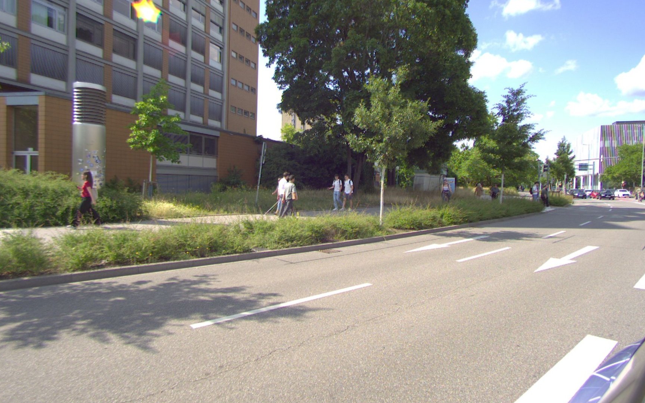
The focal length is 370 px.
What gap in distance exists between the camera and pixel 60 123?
17100mm

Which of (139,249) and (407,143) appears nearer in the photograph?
(139,249)

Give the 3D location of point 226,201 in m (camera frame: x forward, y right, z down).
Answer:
(17.20, -4.50, -0.01)

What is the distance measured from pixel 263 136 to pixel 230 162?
7130 mm

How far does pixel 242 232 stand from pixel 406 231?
561cm

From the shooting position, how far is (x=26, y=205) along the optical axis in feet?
33.4

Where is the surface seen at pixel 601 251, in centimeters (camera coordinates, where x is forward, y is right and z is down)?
(936, 674, 116)

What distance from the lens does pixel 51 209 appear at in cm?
1048

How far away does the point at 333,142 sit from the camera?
76.3 feet

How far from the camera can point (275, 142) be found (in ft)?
114

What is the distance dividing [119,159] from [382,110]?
603 inches

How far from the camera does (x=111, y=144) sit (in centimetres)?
1954

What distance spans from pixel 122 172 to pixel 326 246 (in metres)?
15.7

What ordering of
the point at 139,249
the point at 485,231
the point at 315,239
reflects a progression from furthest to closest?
1. the point at 485,231
2. the point at 315,239
3. the point at 139,249

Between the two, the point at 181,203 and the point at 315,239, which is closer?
the point at 315,239

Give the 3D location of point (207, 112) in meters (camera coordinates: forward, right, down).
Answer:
(45.19, -14.26, -10.57)

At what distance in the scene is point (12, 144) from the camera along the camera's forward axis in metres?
17.4

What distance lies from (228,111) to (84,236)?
146 feet

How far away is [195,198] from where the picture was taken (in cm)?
1683

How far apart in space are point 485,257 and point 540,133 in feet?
50.5

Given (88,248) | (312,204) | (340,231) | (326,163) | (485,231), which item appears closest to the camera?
(88,248)

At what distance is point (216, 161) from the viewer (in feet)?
90.8

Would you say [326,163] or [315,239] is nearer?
[315,239]
